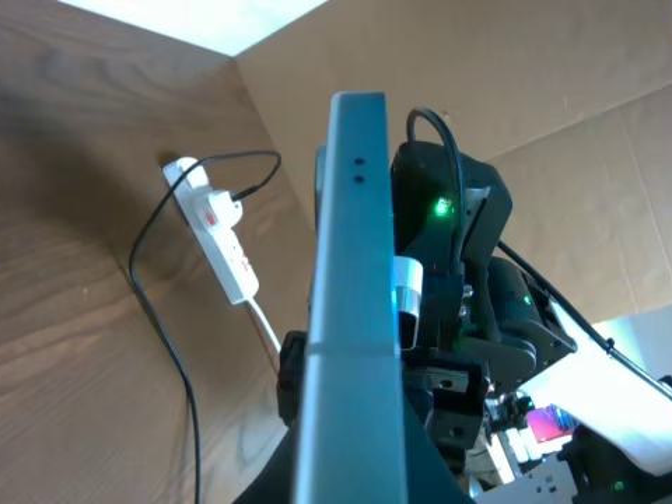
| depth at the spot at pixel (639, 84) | 0.802m |
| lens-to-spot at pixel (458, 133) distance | 0.911m |
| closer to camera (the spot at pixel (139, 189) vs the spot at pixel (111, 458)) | the spot at pixel (111, 458) |
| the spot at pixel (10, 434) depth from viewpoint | 0.322m |
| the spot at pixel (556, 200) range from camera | 0.901m |
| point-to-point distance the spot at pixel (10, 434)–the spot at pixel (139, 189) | 0.302m |
